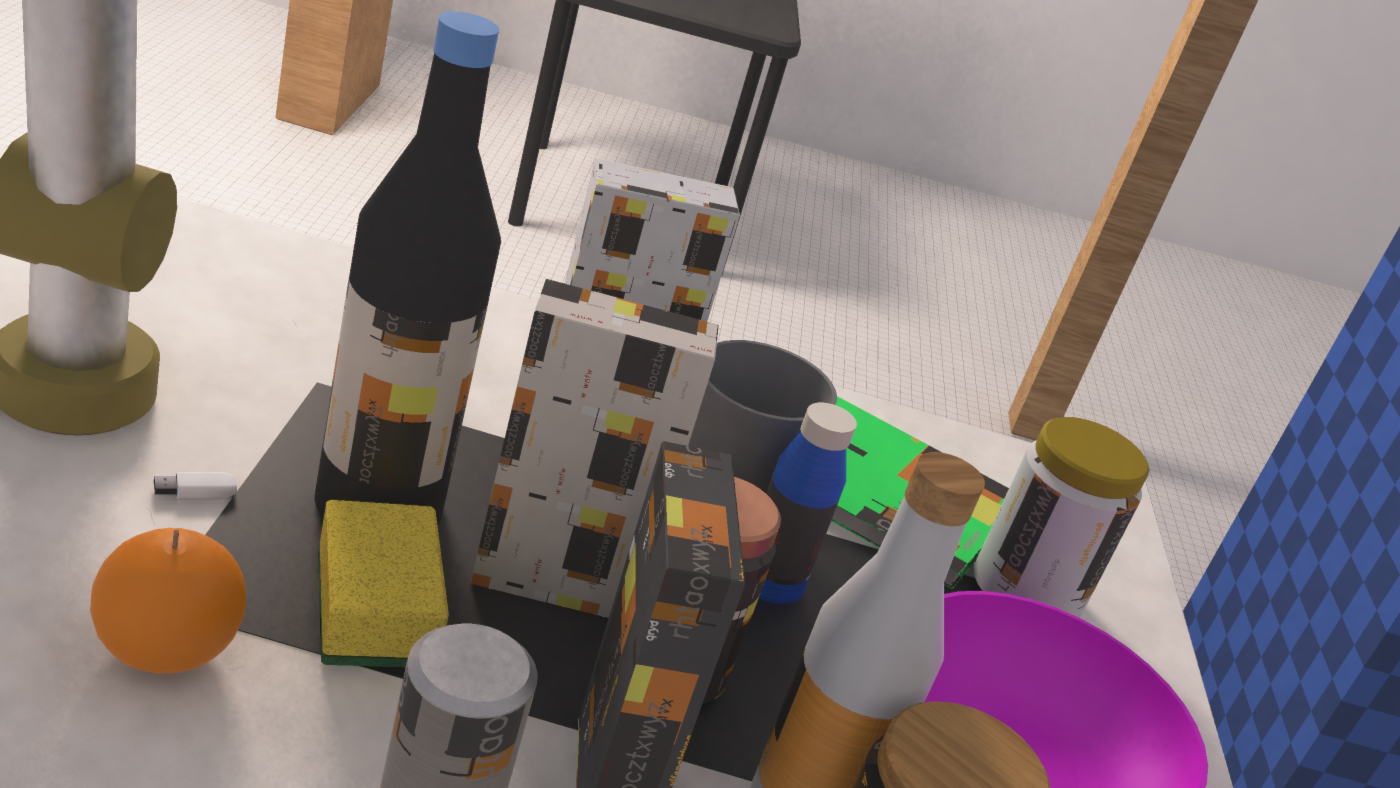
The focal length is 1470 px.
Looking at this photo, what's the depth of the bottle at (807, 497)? around 33.7 inches
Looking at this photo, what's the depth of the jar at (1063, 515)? around 35.4 inches
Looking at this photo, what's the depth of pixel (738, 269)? around 109.5 inches
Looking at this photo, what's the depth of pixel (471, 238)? around 30.0 inches
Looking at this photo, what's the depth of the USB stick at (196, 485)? around 32.9 inches
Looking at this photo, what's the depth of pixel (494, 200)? around 108.5 inches
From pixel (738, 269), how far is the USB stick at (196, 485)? around 78.7 inches
